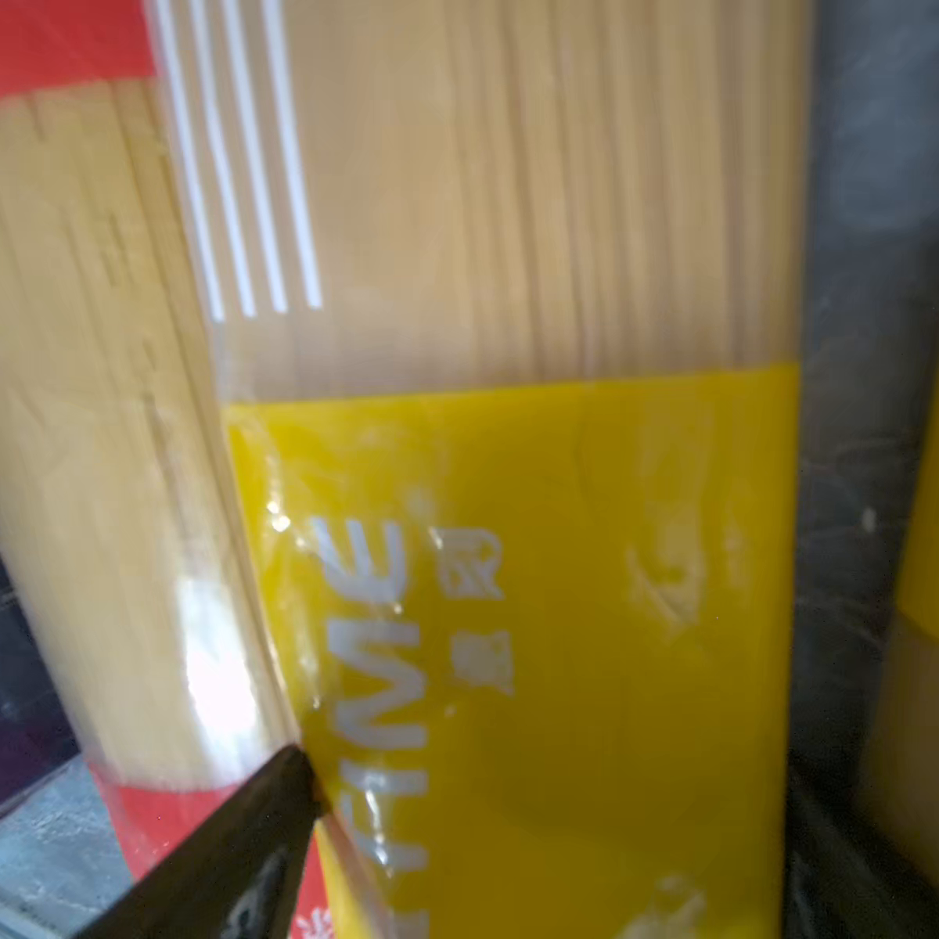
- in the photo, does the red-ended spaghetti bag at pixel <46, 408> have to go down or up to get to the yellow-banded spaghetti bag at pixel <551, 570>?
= down
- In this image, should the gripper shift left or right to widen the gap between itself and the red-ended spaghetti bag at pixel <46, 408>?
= right
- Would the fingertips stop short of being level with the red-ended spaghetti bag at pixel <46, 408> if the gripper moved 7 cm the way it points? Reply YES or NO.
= NO.
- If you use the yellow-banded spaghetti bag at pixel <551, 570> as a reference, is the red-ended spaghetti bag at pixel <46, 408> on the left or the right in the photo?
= left
